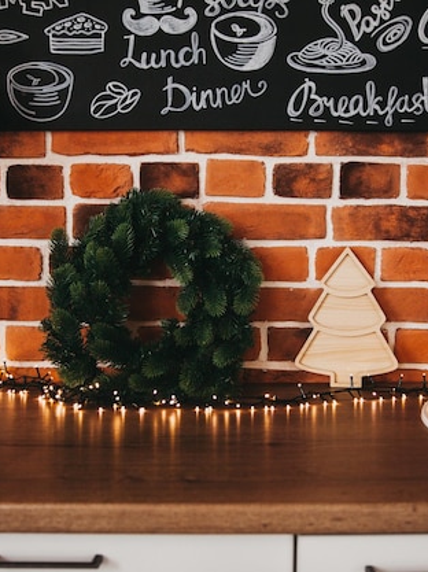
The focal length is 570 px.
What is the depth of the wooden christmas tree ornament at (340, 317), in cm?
126.7
